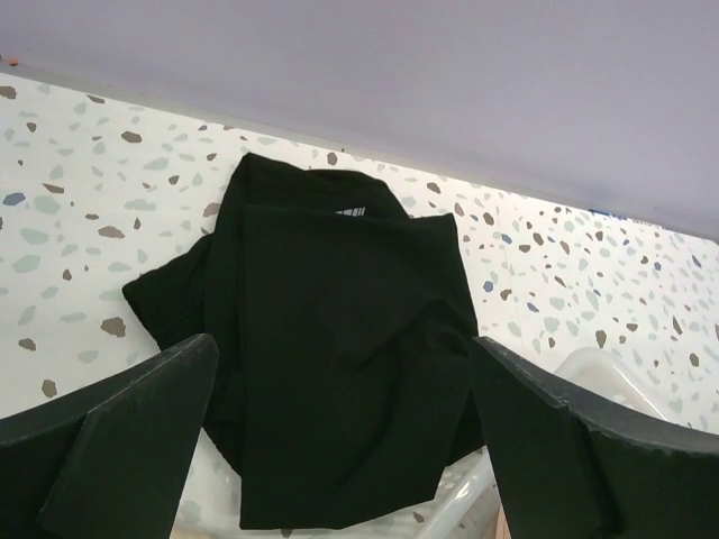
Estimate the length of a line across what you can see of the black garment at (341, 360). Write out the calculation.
Actual size: about 33.7 cm
Edge pixels: (241, 162), (413, 503)
Size in pixels = sqrt((413 - 241)^2 + (503 - 162)^2) = 382 px
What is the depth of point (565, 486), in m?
0.080
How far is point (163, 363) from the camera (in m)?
0.111
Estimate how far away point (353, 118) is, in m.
0.497
